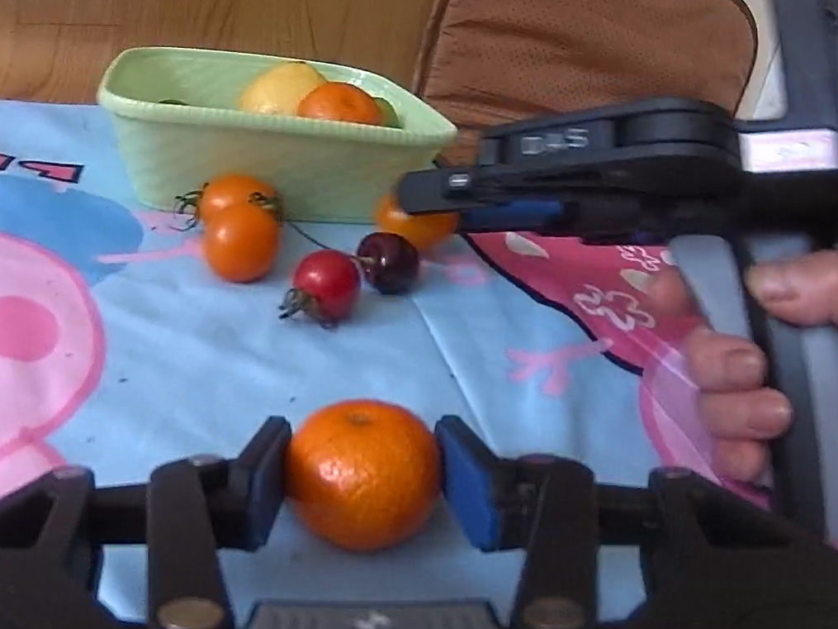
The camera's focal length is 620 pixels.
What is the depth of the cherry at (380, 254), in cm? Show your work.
Physical span ≈ 2.8 cm
Edges: (363, 237), (412, 285)
Apparent span = √((412 - 363)² + (285 - 237)²) = 69 px
Depth = focal length · physical span / apparent span = 620 · 2.8 / 69 = 25.2 cm
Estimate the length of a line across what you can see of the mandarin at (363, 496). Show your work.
Physical span ≈ 3.6 cm
Edges: (363, 399), (363, 552)
Apparent span = 552 - 399 = 153 px
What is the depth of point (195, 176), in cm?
26.0
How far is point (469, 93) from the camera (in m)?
0.498
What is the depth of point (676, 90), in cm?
54.7
